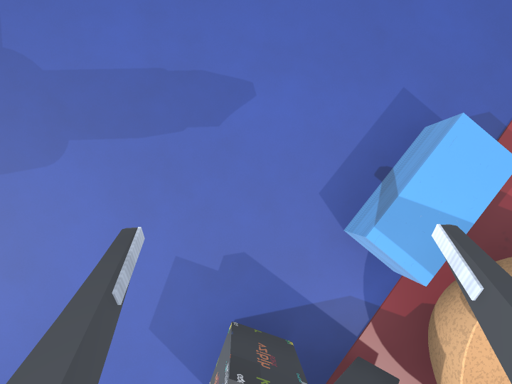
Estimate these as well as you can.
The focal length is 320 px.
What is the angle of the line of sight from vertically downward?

Approx. 3 degrees

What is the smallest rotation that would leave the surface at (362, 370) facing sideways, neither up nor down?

Approx. 0 degrees

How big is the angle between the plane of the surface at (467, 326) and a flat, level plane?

Approx. 86 degrees

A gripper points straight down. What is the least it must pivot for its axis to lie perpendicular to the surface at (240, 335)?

Approx. 90 degrees

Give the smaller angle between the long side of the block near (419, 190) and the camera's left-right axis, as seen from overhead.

Approx. 51 degrees

